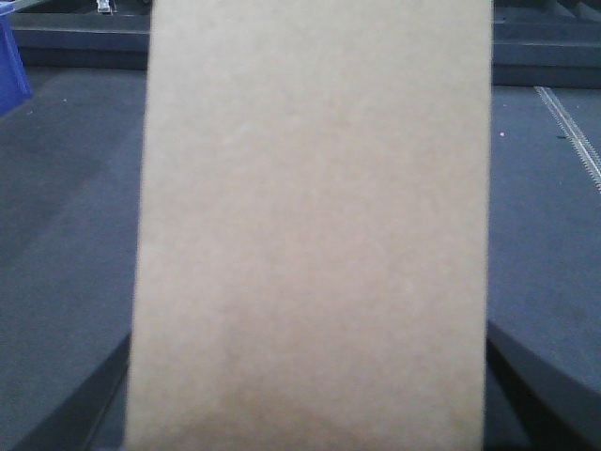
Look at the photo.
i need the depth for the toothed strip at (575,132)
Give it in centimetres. about 79.6 cm
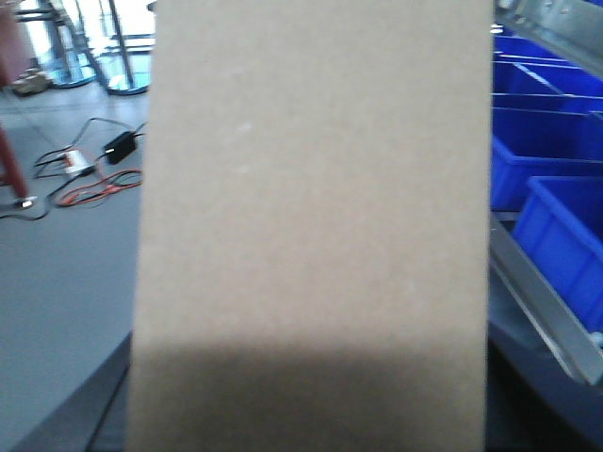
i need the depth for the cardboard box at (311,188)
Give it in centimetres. about 7.5 cm
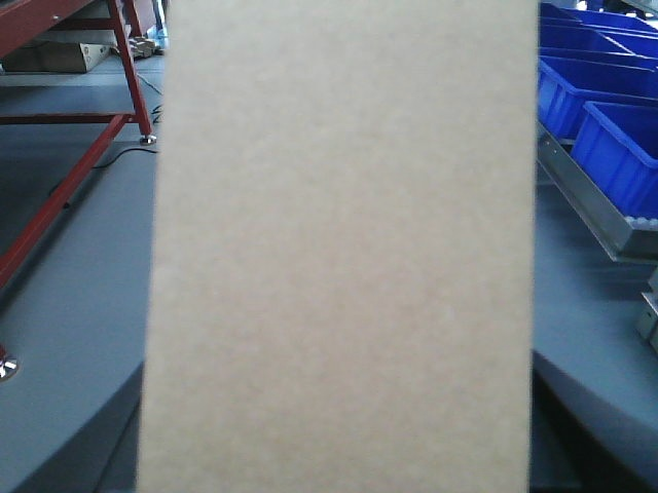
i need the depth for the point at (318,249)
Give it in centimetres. about 7.1 cm
